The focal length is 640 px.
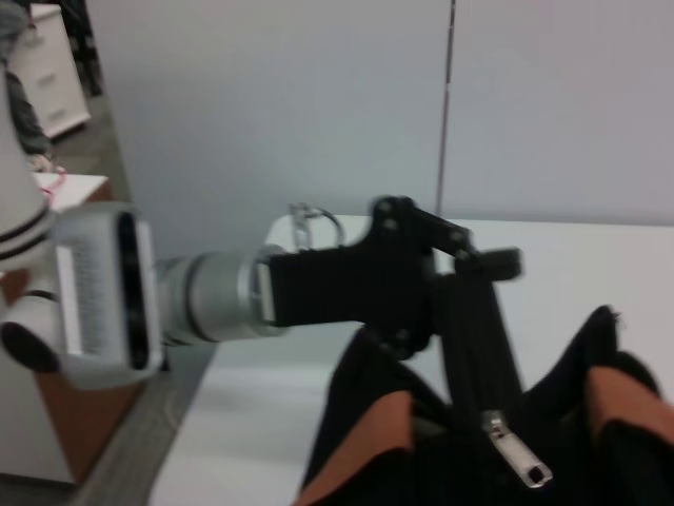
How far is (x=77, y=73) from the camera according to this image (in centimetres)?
310.5

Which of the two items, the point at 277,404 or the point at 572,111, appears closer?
the point at 277,404

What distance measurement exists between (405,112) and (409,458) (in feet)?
1.69

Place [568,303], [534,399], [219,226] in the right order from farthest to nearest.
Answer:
[219,226]
[568,303]
[534,399]

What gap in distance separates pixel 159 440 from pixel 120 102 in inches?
35.57

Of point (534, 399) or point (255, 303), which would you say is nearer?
point (534, 399)

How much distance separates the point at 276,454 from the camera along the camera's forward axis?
45.1 centimetres

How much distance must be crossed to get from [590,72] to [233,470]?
0.51 meters

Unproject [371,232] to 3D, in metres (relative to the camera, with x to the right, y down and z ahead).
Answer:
(0.013, -0.011, 0.314)

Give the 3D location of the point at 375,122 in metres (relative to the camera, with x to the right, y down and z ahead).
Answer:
(0.034, -0.147, 0.710)

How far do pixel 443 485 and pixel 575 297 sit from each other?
1.314 ft

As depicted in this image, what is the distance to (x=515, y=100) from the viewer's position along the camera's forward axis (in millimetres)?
672

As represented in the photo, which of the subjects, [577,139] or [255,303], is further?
[577,139]

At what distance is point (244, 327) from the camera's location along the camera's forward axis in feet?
1.07

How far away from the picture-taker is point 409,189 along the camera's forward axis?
747mm

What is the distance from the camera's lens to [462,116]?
68.9 cm

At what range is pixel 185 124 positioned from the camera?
2.475 feet

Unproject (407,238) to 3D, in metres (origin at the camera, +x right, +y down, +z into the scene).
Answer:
(0.030, -0.008, 0.310)

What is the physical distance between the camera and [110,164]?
2.56 metres

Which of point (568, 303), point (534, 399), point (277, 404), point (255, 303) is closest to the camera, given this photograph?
point (534, 399)

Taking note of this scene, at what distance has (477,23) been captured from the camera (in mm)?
638

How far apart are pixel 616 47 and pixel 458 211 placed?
0.769 ft

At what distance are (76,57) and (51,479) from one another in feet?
8.14
